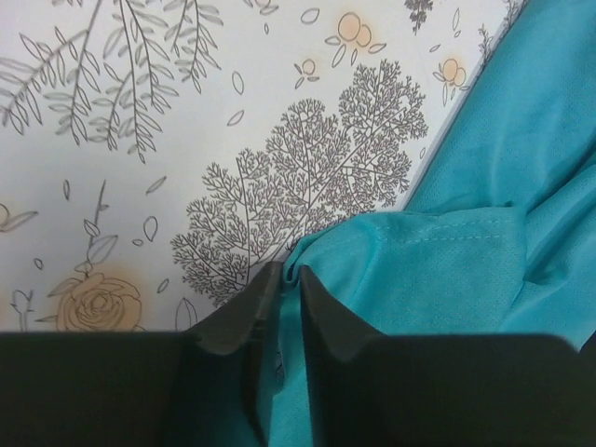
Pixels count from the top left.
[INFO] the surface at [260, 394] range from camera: 8 centimetres
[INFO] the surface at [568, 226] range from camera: 21 centimetres
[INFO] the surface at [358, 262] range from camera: 16 centimetres
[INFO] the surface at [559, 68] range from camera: 19 centimetres
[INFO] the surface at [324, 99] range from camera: 15 centimetres
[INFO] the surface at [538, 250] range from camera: 21 centimetres
